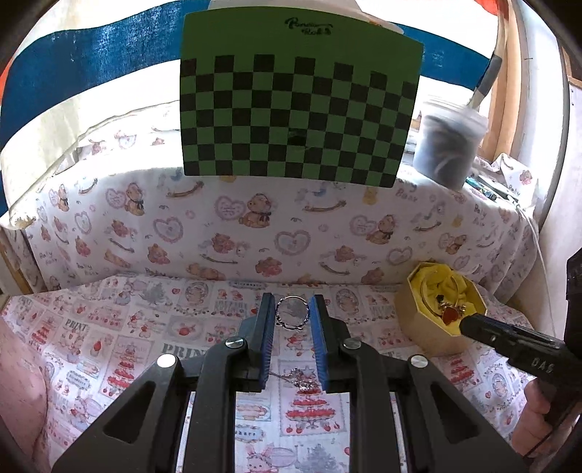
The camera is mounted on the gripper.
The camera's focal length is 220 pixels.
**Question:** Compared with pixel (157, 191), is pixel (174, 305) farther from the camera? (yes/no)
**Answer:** yes

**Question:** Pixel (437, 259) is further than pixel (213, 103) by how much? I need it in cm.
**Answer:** 13.4

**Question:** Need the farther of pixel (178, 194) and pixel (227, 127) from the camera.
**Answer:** pixel (178, 194)

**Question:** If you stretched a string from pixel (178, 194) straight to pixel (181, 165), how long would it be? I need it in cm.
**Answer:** 2.7

